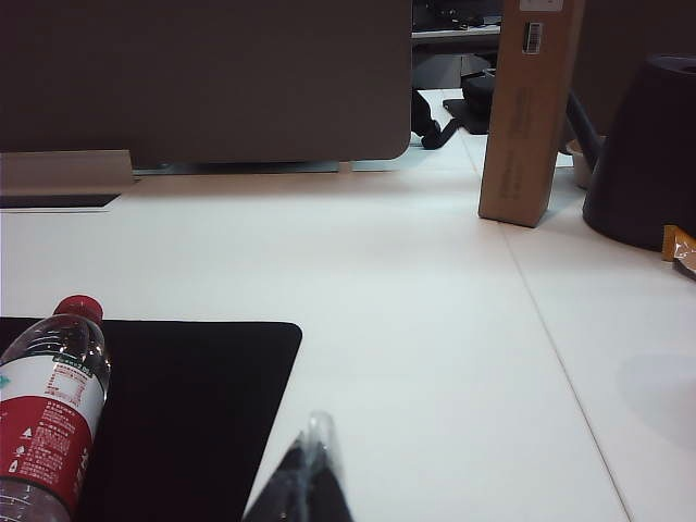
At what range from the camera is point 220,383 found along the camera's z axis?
13.53 inches

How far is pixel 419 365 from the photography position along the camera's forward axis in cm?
35.8

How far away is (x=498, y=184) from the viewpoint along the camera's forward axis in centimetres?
56.2

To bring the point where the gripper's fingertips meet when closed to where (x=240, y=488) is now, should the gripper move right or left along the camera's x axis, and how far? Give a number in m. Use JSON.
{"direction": "left", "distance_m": 0.052}

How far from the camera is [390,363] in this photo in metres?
0.361

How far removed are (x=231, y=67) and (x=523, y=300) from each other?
510mm

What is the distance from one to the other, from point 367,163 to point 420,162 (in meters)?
0.086

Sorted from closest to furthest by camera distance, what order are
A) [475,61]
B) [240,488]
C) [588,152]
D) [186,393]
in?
[240,488], [186,393], [588,152], [475,61]

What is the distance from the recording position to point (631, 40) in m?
0.701

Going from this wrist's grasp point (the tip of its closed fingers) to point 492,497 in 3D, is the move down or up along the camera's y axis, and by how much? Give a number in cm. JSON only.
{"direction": "down", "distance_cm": 8.8}

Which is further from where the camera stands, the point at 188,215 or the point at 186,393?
the point at 188,215

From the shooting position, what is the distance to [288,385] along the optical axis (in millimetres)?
344

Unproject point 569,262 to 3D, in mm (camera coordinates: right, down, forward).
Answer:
(210, 3, 486)

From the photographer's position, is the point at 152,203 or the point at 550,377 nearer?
the point at 550,377

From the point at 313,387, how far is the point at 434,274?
18.4 centimetres

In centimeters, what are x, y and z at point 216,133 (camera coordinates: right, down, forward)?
(-20.5, -18.8, 74.0)

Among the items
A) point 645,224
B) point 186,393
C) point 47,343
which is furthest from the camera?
point 645,224

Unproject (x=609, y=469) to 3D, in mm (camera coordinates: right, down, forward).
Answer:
(141, 116, 275)

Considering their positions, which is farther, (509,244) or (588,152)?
(588,152)

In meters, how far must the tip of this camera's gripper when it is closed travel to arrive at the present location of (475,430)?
0.232

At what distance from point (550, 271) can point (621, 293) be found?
0.063 m

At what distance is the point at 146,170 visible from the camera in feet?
2.694

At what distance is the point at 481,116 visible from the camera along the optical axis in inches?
38.98

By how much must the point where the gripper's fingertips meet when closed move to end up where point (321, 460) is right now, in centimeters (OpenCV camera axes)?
(-1.0, 7.9, 19.1)

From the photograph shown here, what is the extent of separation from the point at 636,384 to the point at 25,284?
54.2cm

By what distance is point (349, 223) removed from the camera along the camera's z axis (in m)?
0.592

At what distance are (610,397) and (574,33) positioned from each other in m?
0.353
